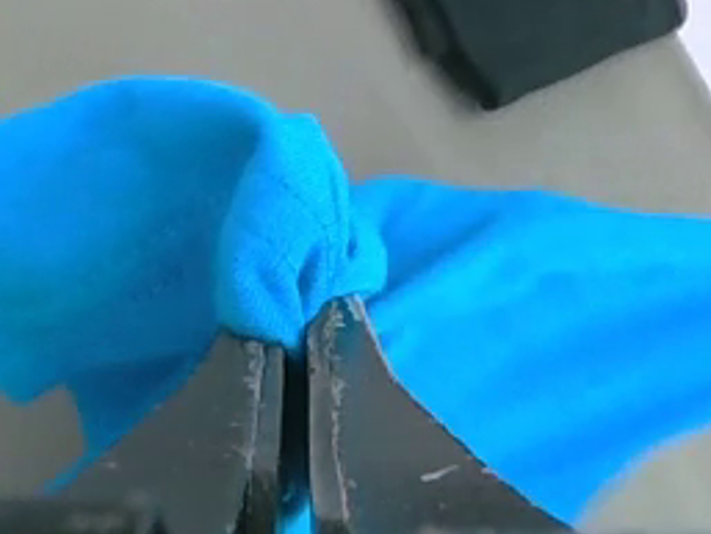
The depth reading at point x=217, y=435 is 94 mm.
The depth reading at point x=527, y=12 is 729 mm.
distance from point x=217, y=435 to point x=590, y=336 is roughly 246 mm
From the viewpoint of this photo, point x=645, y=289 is 335 mm away.
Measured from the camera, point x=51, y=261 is 177 mm away.
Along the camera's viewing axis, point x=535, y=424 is 320 mm out.
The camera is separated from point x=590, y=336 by 326 mm.
